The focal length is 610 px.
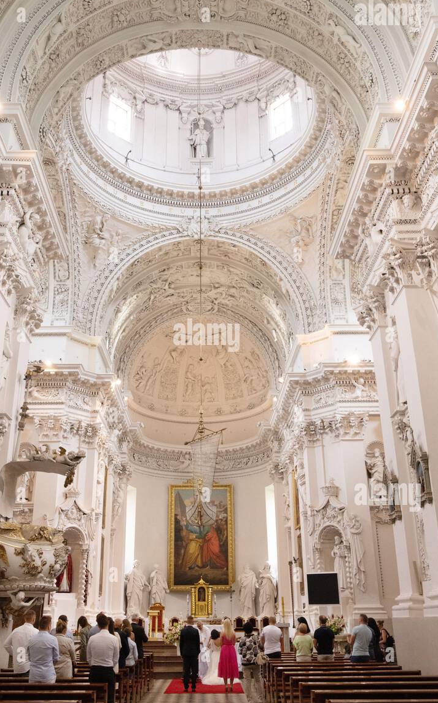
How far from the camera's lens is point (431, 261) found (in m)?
8.80

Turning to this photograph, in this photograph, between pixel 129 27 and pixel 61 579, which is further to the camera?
pixel 61 579

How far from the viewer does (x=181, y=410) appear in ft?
101

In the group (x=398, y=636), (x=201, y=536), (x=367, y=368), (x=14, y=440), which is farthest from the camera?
(x=201, y=536)

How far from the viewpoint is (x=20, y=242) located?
32.8ft

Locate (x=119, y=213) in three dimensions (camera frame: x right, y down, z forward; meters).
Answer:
(-3.28, -4.53, 20.18)

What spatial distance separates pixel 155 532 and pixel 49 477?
13620mm

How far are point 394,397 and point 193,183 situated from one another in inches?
570

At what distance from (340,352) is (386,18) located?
1025cm

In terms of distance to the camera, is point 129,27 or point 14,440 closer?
point 14,440

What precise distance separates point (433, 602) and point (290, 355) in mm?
14145

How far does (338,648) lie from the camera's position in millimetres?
14782

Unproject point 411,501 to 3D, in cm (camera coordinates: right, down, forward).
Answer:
(281, 219, 895)

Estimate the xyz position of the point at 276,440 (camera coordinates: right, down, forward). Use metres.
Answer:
(2.34, 3.60, 24.86)

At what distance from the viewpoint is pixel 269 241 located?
20.8 meters

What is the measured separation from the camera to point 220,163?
22858mm

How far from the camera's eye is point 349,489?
17.1 m

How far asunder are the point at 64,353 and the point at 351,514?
965 cm

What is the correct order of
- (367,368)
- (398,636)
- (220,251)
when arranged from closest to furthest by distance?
(398,636)
(367,368)
(220,251)

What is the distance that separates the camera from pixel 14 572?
8.37m

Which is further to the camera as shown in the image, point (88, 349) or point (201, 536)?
point (201, 536)

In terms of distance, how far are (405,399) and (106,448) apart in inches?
519

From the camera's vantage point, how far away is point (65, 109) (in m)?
13.3
